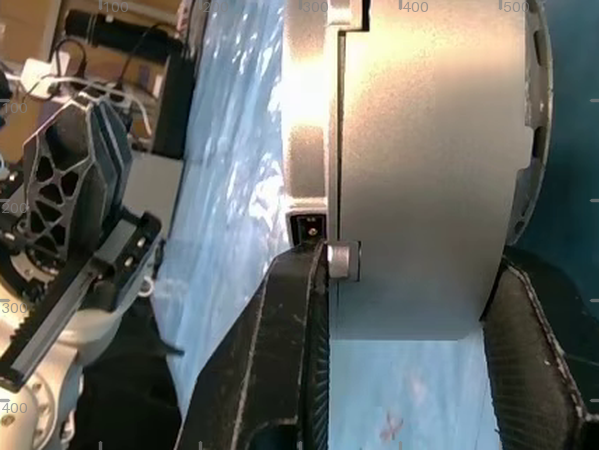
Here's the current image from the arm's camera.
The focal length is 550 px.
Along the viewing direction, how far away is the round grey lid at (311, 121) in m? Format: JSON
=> {"result_m": 0.086}
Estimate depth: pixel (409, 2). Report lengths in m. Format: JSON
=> {"result_m": 0.076}
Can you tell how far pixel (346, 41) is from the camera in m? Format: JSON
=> {"result_m": 0.076}
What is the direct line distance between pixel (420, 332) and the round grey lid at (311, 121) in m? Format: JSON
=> {"result_m": 0.041}
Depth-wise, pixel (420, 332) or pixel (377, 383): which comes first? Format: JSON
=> {"result": "pixel (420, 332)"}
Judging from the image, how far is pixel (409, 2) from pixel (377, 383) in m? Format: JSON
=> {"result_m": 0.116}
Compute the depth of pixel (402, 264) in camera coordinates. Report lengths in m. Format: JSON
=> {"result_m": 0.082}
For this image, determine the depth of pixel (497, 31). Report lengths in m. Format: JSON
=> {"result_m": 0.075}
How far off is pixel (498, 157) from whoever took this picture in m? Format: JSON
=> {"result_m": 0.076}
